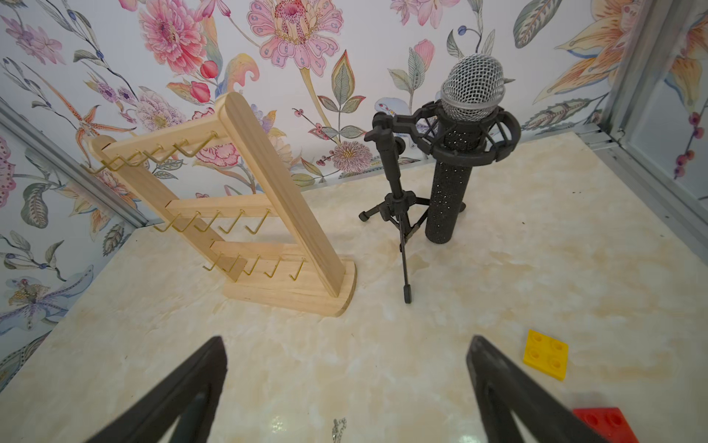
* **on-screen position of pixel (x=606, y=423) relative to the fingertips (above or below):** Below
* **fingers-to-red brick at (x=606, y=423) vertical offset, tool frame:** Down: 14.1 cm
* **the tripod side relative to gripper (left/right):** Right
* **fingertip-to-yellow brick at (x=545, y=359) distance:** 25.9 cm
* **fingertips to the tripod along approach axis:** 16.1 cm
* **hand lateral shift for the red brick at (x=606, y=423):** Right: 20.7 cm
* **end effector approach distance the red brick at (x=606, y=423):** 4.6 cm
